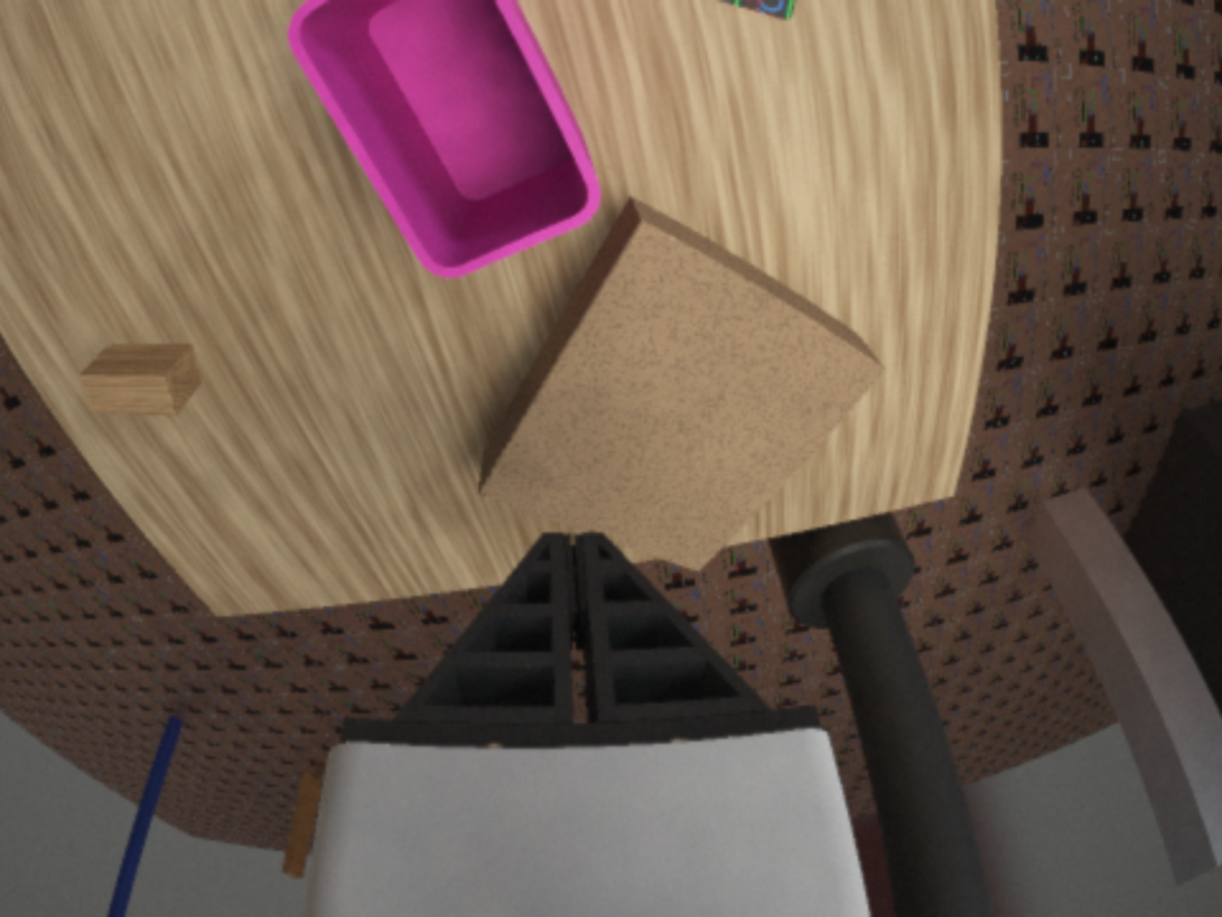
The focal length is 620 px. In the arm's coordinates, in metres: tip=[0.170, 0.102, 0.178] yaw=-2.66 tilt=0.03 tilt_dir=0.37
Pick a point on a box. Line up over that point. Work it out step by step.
Box: pixel (673, 396)
Going straight down, the gripper lands at: (562, 308)
Gap right in the picture ≈ 0.046 m
Gap up in the picture ≈ -0.023 m
Picture right, in the arm's axes = (cos(yaw), sin(yaw)) = (cos(-2.66), sin(-2.66)) = (-0.886, -0.463)
Picture up, in the arm's axes = (-sin(yaw), cos(yaw)) = (0.463, -0.886)
Move = gap right × picture right + gap up × picture up = 0.046 × (-0.886, -0.463) + (-0.023) × (0.463, -0.886) = (-0.051, -0.001) m
Target = tip + move = (0.170, 0.102) + (-0.051, -0.001) = (0.119, 0.101) m
Length of the move = √((-0.051)² + (-0.001)²) = 0.051 m
Lined up to begin with (within 0.02 m)? 0.051 ≥ 0.02, so no
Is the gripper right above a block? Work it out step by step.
Block: pixel (141, 378)
Going straight down, the gripper lands at: (562, 308)
Gap right in the picture ≈ -0.196 m
Gap up in the picture ≈ -0.012 m
Picture right, in the arm's axes = (cos(yaw), sin(yaw)) = (cos(-2.66), sin(-2.66)) = (-0.886, -0.463)
Picture up, in the arm's axes = (-sin(yaw), cos(yaw)) = (0.463, -0.886)
Move = gap right × picture right + gap up × picture up = -0.196 × (-0.886, -0.463) + (-0.012) × (0.463, -0.886) = (0.168, 0.101) m
Target = tip + move = (0.170, 0.102) + (0.168, 0.101) = (0.338, 0.203) m
Length of the move = √(0.168² + 0.101²) = 0.196 m
Lined up (within 0.02 m)? 0.196 ≥ 0.02, so no
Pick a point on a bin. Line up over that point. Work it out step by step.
Bin: pixel (451, 123)
Going straight down, the gripper lands at: (562, 308)
Gap right in the picture ≈ -0.042 m
Gap up in the picture ≈ 0.081 m
Picture right, in the arm's axes = (cos(yaw), sin(yaw)) = (cos(-2.66), sin(-2.66)) = (-0.886, -0.463)
Picture up, in the arm's axes = (-sin(yaw), cos(yaw)) = (0.463, -0.886)
Move = gap right × picture right + gap up × picture up = -0.042 × (-0.886, -0.463) + 0.081 × (0.463, -0.886) = (0.075, -0.052) m
Target = tip + move = (0.170, 0.102) + (0.075, -0.052) = (0.245, 0.050) m
Length of the move = √(0.075² + (-0.052)²) = 0.091 m
Lined up to begin with (within 0.02 m)? 0.091 ≥ 0.02, so no
